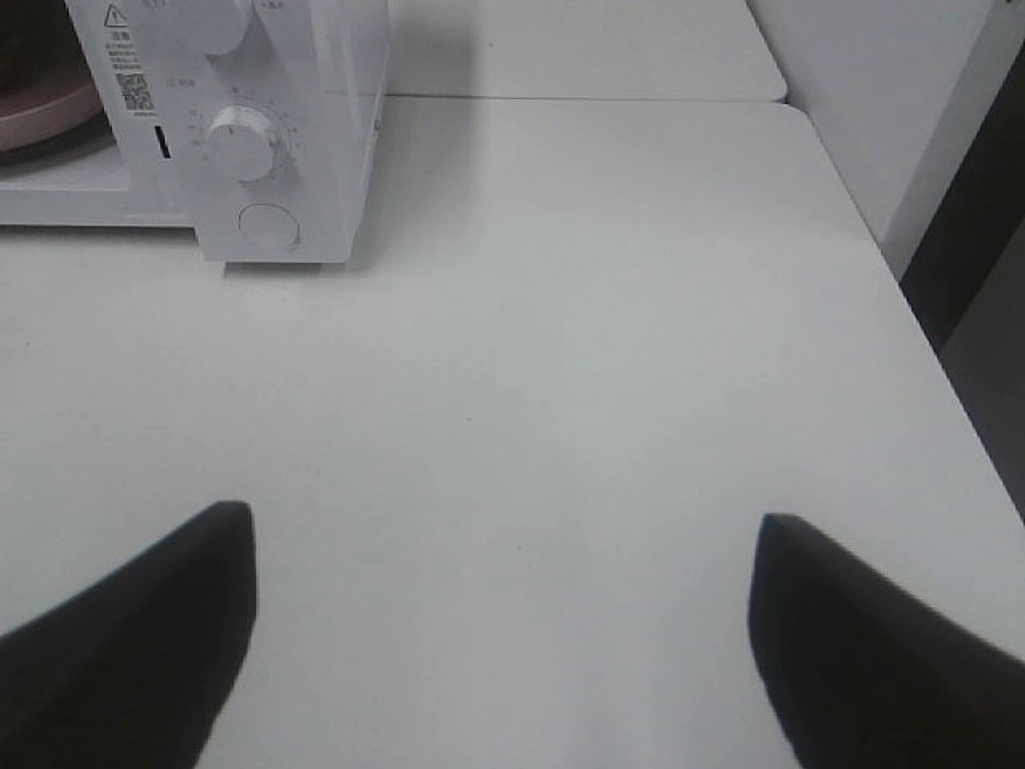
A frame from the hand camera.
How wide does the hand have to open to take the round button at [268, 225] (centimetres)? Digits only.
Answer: 3.6
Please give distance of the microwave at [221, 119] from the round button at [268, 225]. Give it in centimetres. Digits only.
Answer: 7.8
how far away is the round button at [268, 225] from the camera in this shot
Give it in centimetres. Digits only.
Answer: 49.3
